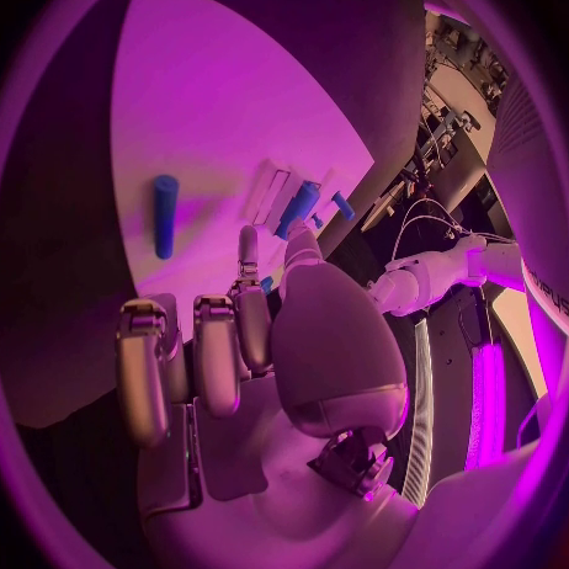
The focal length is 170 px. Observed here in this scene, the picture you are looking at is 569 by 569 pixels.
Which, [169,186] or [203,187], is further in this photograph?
[203,187]

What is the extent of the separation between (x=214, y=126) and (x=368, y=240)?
2.69m

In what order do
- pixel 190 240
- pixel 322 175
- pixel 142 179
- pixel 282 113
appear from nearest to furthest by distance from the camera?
pixel 142 179 → pixel 282 113 → pixel 190 240 → pixel 322 175

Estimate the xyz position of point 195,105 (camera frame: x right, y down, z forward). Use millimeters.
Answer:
(-45, -73, 57)

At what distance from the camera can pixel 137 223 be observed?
0.256 ft

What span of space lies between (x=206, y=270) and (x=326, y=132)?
0.18 metres

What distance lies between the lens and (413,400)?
1.66 m

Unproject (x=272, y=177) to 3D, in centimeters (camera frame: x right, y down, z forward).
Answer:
(-0.9, -7.0, 12.5)

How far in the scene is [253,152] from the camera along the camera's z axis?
106mm

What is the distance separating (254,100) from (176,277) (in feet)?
0.47

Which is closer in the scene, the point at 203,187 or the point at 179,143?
the point at 179,143

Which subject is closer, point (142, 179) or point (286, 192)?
point (142, 179)

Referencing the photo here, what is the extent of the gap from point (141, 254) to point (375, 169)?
43.8 cm

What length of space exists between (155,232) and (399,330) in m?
2.84

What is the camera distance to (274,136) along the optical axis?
10.6 cm

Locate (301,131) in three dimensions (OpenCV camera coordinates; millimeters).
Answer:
(15, -105, 118)

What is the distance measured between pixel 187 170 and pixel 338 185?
0.753 ft

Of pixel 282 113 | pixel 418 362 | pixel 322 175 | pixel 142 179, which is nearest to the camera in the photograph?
pixel 142 179

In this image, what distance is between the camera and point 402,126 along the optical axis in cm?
23.3

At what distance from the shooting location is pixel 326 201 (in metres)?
0.26

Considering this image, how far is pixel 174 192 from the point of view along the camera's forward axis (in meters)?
0.07

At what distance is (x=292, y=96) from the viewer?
0.09m

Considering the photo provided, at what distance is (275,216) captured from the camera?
0.549 feet
